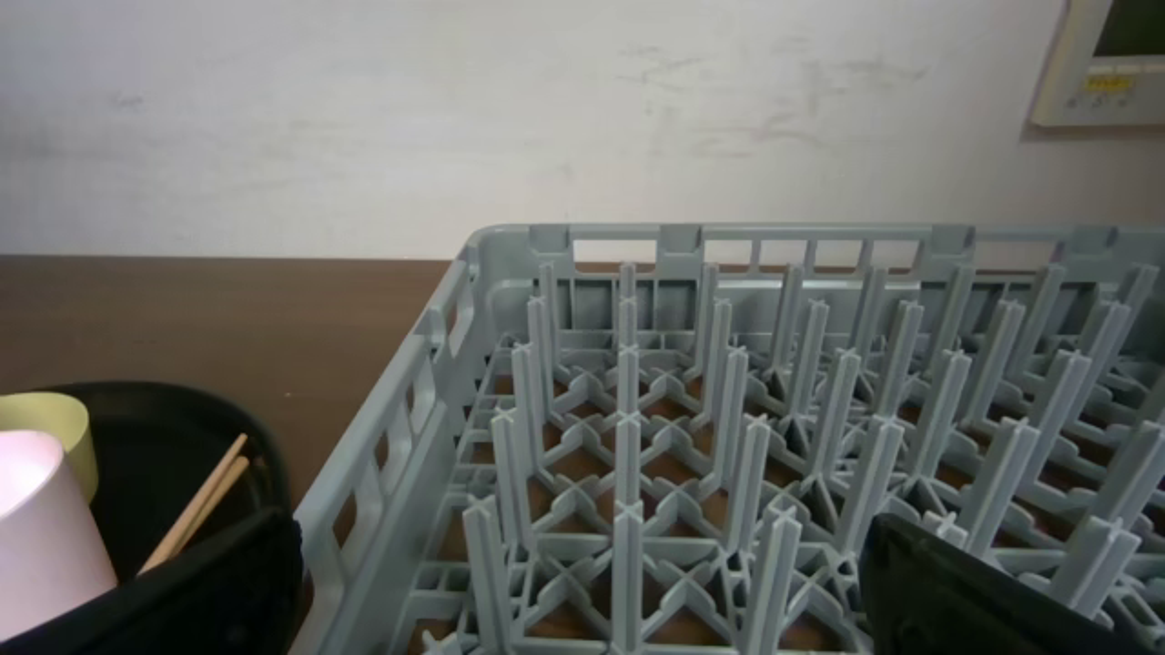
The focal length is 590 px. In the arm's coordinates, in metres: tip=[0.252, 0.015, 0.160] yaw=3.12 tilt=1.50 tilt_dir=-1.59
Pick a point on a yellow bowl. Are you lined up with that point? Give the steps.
Yellow bowl: at (46, 412)
Spot straight below the gripper: below the image
Gap right in the image: about -0.311 m
Gap up in the image: about 0.203 m
Image right, in the arm's axes = (cos(yaw), sin(yaw)) = (cos(3.12), sin(3.12)) = (-1.000, 0.022)
Image up, in the arm's axes = (-sin(yaw), cos(yaw)) = (-0.022, -1.000)
Move = gap right * image right + gap up * image up = -0.311 * (-1.000, 0.022) + 0.203 * (-0.022, -1.000) = (0.307, -0.210) m
Target = tip + move = (0.252, 0.015) + (0.307, -0.210) = (0.559, -0.195) m
Distance to move = sqrt(0.307^2 + (-0.210)^2) = 0.372 m
Lined up (within 0.02 m)? 0.372 >= 0.02, so no
